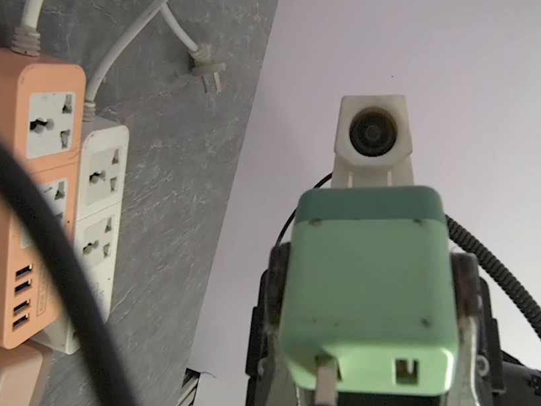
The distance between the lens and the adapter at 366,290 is 9.2 cm.
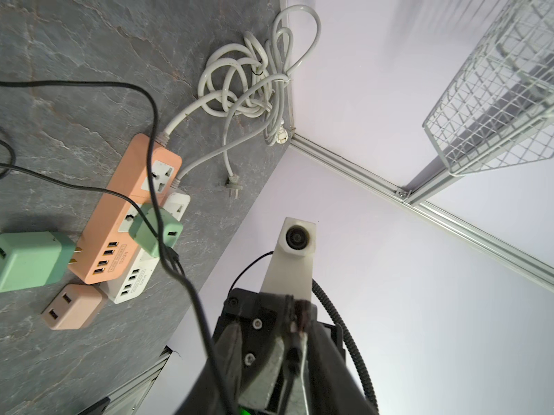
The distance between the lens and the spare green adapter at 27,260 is 18.3 cm.
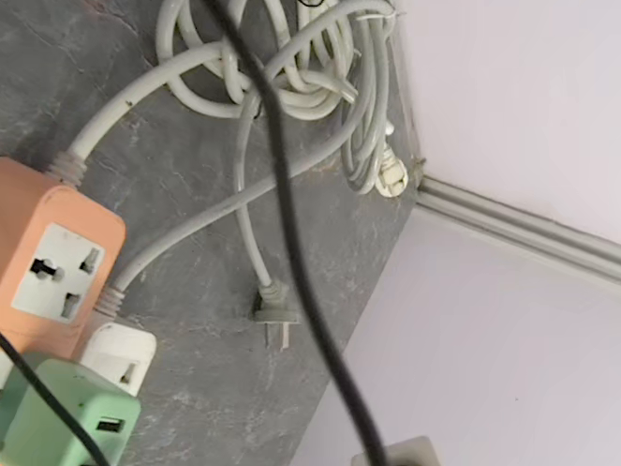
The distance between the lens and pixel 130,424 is 25.7 cm.
